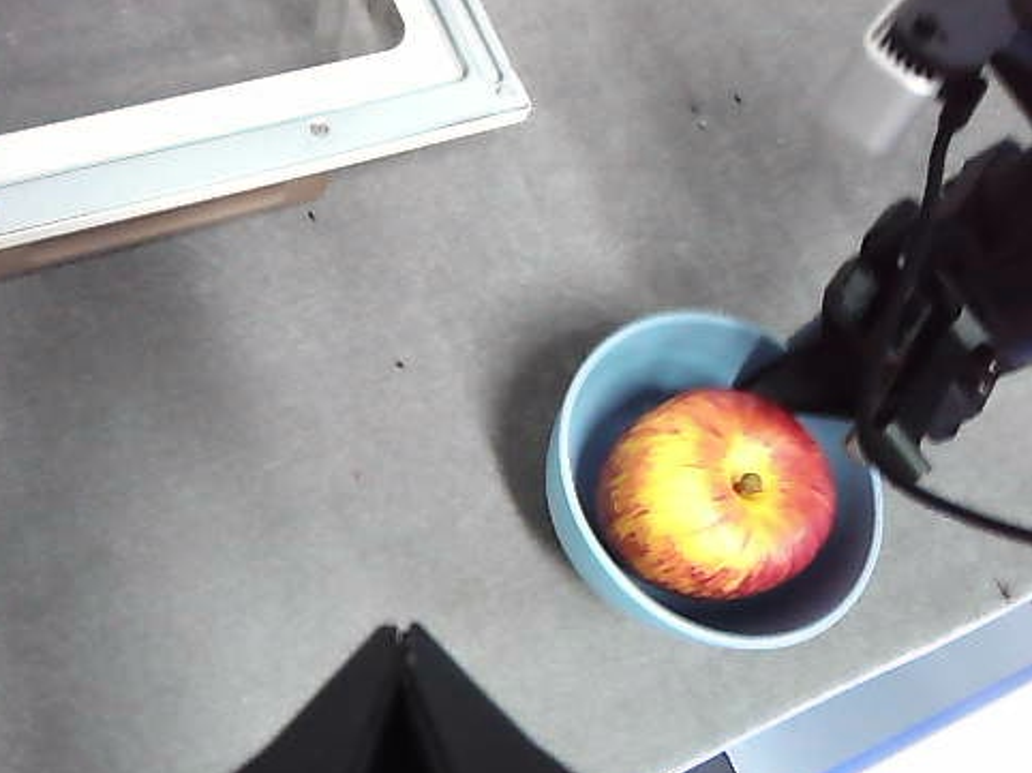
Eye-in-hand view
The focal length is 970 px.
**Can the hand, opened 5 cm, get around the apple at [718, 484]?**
No.

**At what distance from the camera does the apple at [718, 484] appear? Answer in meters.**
0.320 m, roughly.

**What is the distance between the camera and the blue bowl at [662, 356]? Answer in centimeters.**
Looks like 35.5 cm.

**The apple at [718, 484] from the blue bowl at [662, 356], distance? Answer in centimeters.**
approx 5.8 cm

